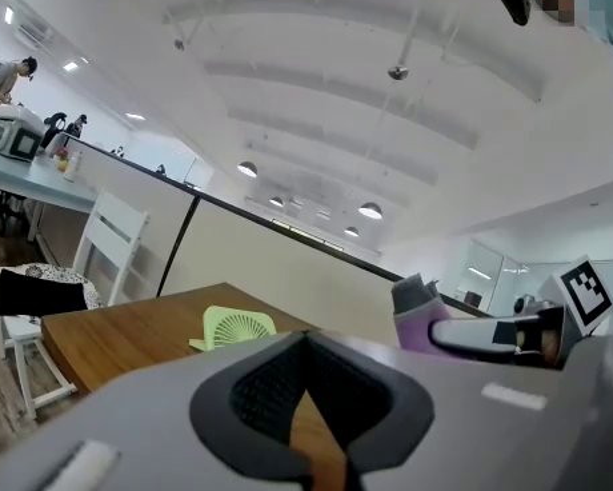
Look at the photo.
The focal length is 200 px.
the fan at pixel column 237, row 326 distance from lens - 0.288 m.
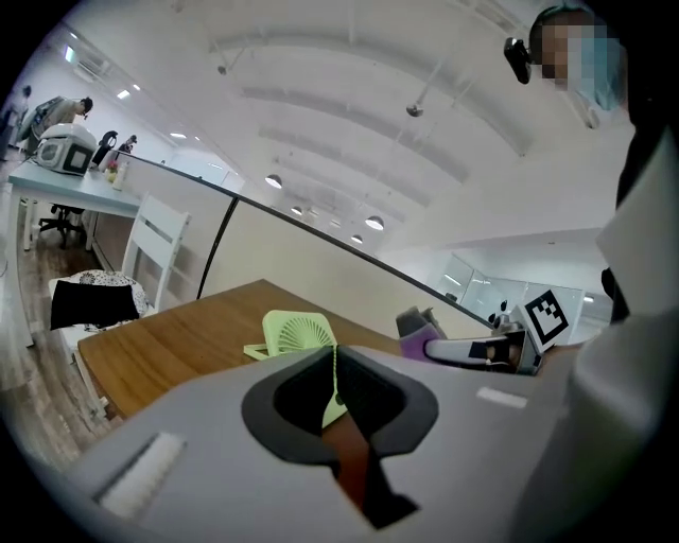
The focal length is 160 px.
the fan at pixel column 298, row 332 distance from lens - 0.213 m.
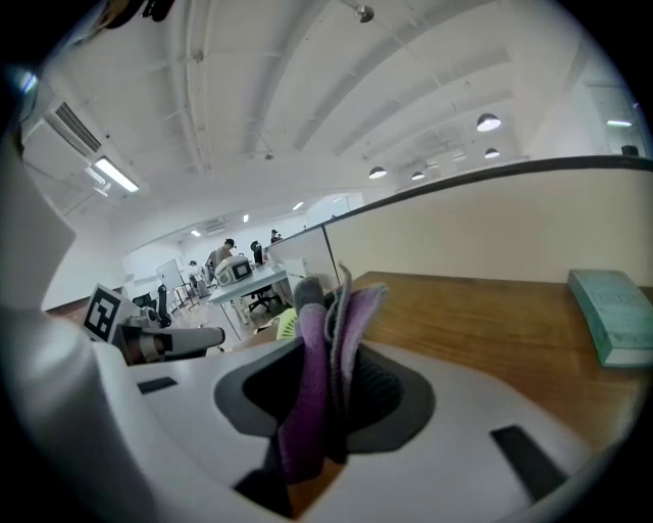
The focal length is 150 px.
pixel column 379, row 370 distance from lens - 0.065 m.
